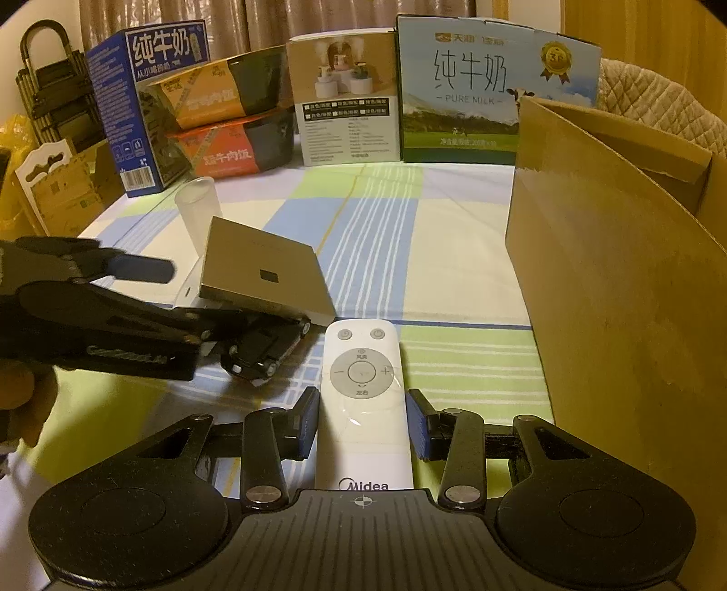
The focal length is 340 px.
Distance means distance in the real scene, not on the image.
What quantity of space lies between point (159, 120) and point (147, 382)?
43.1 cm

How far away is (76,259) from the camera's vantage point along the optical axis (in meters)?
0.143

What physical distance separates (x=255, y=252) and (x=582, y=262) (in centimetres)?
19.8

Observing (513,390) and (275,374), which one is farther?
(275,374)

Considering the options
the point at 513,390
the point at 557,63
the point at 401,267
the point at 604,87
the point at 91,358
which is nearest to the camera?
the point at 91,358

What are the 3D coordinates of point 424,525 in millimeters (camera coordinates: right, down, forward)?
(10, 36, 50)

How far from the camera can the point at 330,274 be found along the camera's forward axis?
259 millimetres

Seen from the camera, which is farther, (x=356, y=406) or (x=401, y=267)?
(x=401, y=267)

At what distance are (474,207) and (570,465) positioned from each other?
30.4 cm

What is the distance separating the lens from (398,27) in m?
0.286

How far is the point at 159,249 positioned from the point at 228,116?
0.650 feet

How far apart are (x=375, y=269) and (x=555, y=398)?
0.527 feet

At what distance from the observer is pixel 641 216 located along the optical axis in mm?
77

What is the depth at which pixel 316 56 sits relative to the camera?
32.1 cm

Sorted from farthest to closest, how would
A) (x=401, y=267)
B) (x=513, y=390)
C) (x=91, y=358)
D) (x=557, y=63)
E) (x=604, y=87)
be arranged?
(x=604, y=87)
(x=557, y=63)
(x=401, y=267)
(x=513, y=390)
(x=91, y=358)

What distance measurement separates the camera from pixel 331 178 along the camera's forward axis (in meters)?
0.392

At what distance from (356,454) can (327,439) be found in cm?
1.3

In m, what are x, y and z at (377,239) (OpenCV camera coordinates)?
(0.012, -0.065, 0.289)

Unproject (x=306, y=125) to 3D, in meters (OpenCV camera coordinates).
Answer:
(-0.074, -0.245, 0.389)

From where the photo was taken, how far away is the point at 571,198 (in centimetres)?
13.1

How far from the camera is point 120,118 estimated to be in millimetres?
347

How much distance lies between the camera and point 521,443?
0.074 m

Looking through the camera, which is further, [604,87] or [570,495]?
[604,87]
